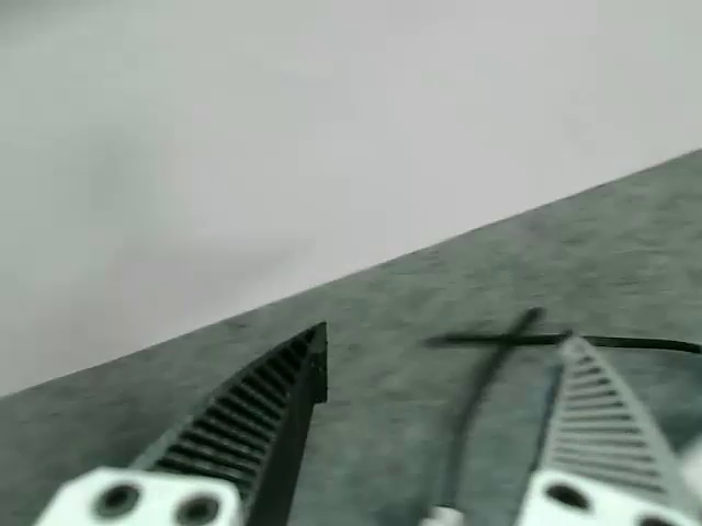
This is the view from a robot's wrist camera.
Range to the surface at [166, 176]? Around 251 mm
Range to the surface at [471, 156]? Around 290 mm
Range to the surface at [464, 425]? Around 251 mm
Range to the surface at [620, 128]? Around 304 mm
